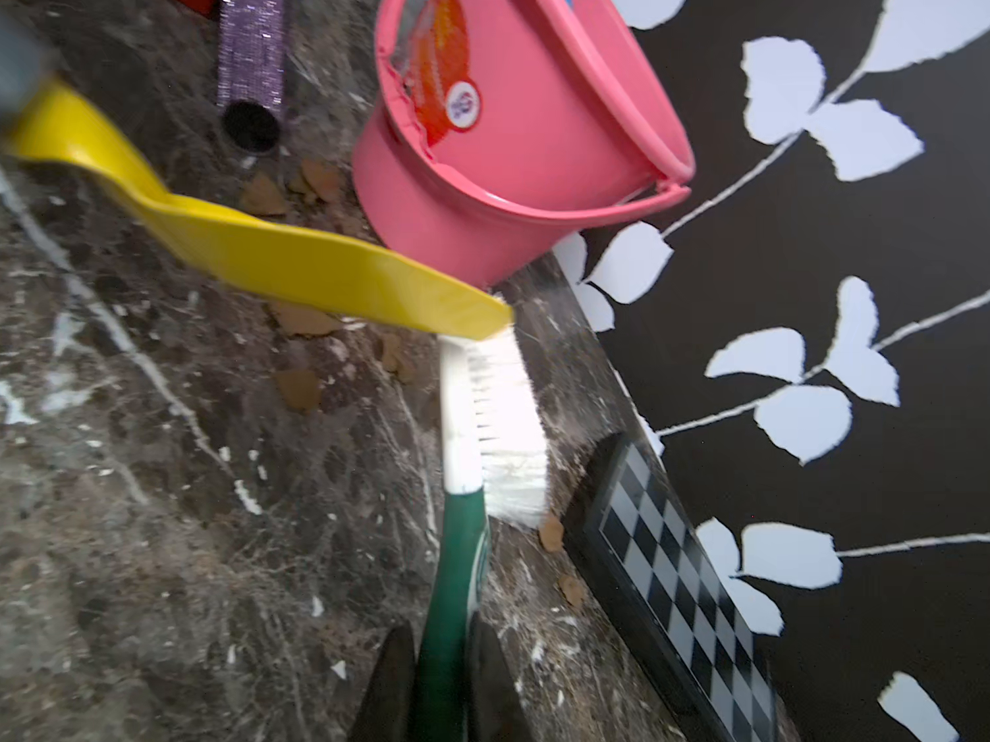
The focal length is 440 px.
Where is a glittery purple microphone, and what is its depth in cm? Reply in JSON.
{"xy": [257, 105], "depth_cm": 26.3}
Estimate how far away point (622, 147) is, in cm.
24.0
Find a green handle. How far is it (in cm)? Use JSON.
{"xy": [437, 724], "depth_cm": 7.5}
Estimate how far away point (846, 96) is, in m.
0.403
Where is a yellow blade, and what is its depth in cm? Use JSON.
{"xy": [331, 272], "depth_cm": 7.8}
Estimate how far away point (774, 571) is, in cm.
51.5
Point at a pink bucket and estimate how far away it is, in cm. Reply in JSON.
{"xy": [529, 129], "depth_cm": 24.4}
